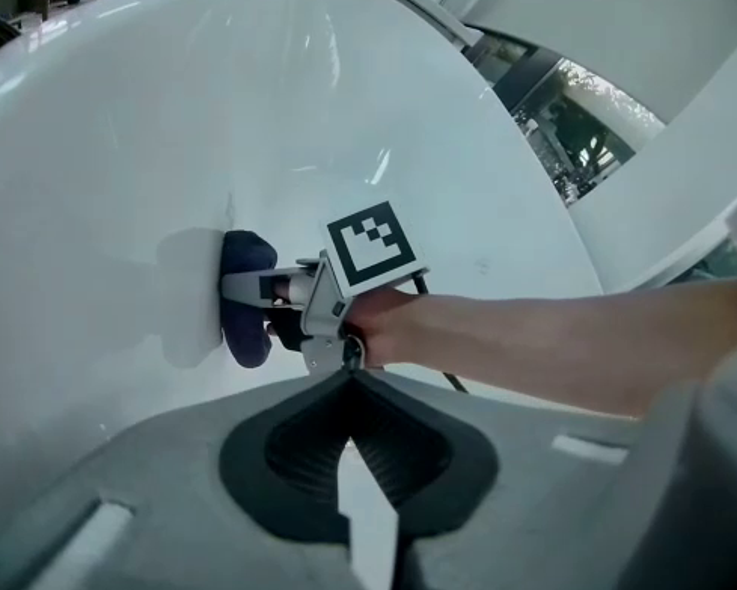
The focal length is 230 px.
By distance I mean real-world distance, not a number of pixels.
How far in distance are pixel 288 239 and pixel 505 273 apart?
1.683ft

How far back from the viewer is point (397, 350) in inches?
7.20

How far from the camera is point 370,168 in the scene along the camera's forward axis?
2.183 feet

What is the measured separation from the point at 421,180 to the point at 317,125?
1.160ft

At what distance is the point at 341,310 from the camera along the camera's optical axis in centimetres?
15.8

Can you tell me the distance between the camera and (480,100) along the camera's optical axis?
510 millimetres

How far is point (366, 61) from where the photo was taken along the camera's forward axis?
1.529 feet

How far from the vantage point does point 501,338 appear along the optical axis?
0.157 metres

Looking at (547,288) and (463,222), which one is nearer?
(547,288)

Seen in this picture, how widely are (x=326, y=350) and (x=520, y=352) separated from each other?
14.8 cm

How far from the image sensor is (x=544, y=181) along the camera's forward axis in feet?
1.350

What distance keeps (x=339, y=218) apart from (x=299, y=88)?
564 mm

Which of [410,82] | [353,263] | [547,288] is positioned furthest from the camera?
[410,82]

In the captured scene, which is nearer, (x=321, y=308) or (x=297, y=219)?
(x=321, y=308)

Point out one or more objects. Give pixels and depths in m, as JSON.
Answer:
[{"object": "cloth", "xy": [246, 319], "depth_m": 0.209}]

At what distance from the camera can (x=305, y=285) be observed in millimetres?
179

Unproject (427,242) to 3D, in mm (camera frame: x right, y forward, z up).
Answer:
(167, 620, 146)

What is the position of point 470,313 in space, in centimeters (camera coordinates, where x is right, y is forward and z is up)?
(7.7, 16.7, -1.5)
